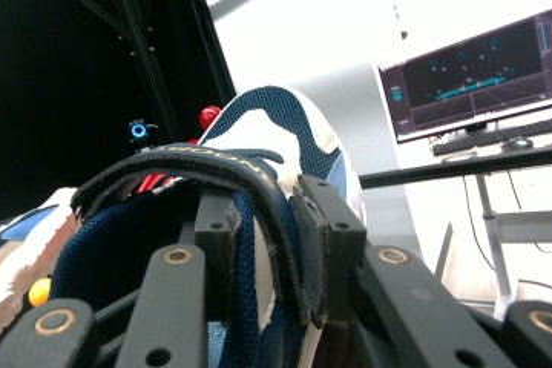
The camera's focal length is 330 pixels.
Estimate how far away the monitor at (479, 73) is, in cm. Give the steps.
True span ≈ 31.0 cm
Edge pixels: (468, 38), (492, 112)
Span in pixels = √((492 − 468)² + (112 − 38)²) = 78 px
Depth = focal length × true span ÷ span in pixels = 330 × 31.0 ÷ 78 = 131.2 cm
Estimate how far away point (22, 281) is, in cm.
37.5
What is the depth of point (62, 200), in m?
0.42
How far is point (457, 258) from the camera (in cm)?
186.2
